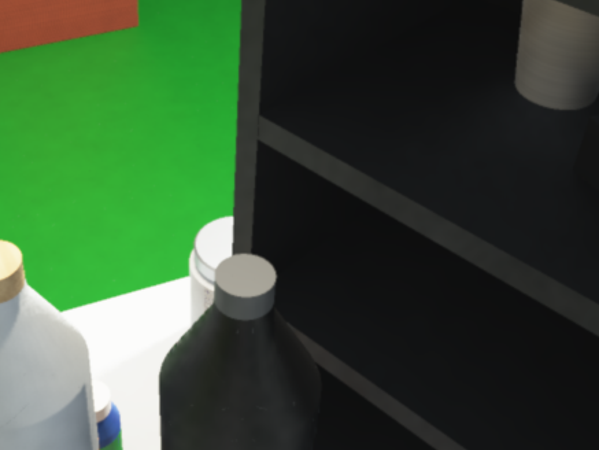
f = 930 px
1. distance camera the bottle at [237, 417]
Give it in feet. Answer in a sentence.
The estimated depth of the bottle at [237, 417] from the camera is 1.5 ft.
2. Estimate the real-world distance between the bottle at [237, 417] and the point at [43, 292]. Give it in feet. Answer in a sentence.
As the crow flies, the bottle at [237, 417] to the point at [43, 292] is 5.0 ft.
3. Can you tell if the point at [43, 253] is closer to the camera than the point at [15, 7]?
Yes.
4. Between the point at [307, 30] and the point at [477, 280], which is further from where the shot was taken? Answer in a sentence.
Measured from the camera, the farther of the point at [477, 280] and the point at [307, 30] is the point at [477, 280].
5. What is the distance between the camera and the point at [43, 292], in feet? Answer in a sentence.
The distance from the camera to the point at [43, 292] comes out to 6.3 ft.
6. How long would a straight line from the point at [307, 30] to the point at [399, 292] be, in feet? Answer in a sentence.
From the point at [307, 30] to the point at [399, 292] it is 0.7 ft.
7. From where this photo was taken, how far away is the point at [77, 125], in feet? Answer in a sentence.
The distance from the camera to the point at [77, 125] comes out to 7.8 ft.
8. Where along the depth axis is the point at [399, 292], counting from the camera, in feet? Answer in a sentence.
In camera coordinates, the point at [399, 292] has a depth of 2.2 ft.
